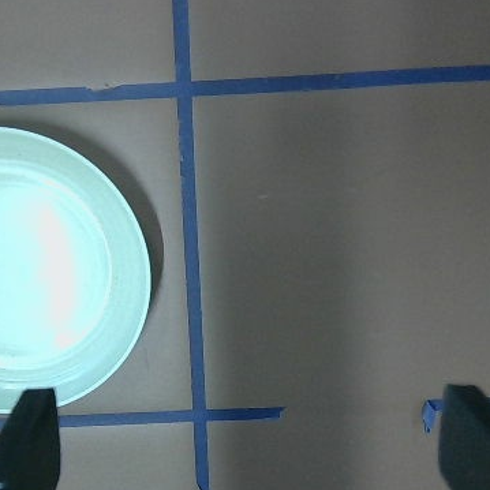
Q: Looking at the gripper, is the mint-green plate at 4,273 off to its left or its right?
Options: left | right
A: left
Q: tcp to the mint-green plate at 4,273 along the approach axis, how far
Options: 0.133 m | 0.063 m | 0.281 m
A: 0.281 m
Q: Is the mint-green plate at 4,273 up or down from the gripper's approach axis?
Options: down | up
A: down
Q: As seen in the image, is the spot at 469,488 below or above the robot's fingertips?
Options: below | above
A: below
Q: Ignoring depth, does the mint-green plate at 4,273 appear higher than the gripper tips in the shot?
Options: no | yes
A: yes
